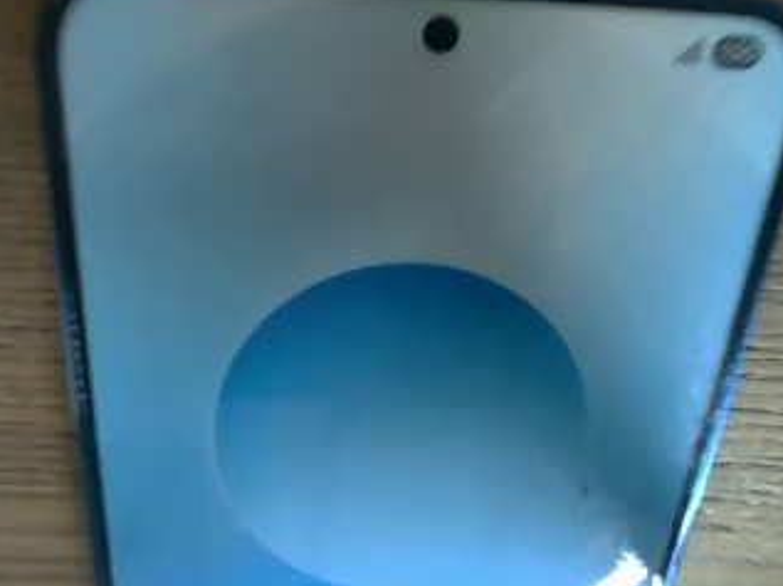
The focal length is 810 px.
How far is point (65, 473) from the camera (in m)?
0.106
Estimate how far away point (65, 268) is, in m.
0.087
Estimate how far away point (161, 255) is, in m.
0.086
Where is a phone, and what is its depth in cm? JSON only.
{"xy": [423, 181], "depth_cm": 8.3}
